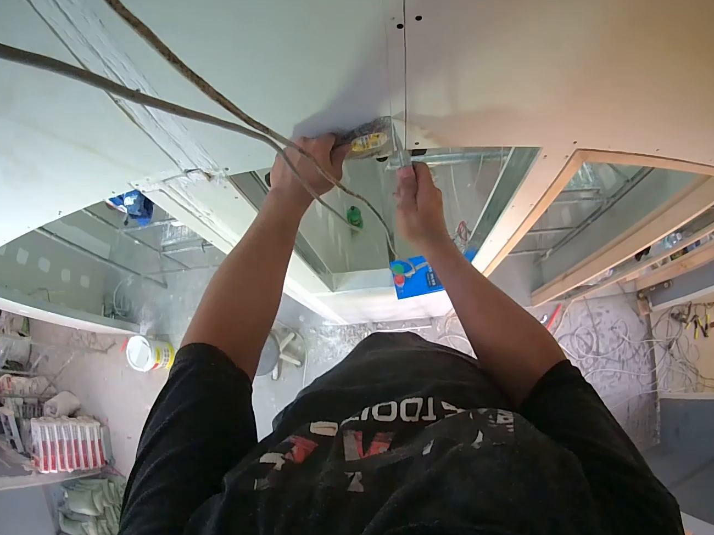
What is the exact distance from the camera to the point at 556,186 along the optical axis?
2.055 feet

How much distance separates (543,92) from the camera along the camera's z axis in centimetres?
37.6

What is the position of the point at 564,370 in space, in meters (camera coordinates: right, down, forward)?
(0.234, 0.115, 0.317)

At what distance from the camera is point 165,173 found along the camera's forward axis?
1.717ft

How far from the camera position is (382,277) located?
1.58 meters

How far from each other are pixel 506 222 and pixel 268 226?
27.10 inches

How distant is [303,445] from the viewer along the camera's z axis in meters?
0.24

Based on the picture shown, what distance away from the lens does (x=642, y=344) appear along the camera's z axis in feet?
7.66

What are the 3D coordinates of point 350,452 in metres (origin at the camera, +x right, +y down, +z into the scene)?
(-0.006, 0.142, 0.232)

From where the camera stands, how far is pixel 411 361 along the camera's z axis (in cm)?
33.7

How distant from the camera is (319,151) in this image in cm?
44.2

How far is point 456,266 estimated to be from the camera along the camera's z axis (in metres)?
0.44

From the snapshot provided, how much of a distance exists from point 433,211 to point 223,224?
1.685 ft

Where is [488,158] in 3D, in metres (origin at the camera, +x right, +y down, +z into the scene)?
(0.440, -0.371, 1.040)
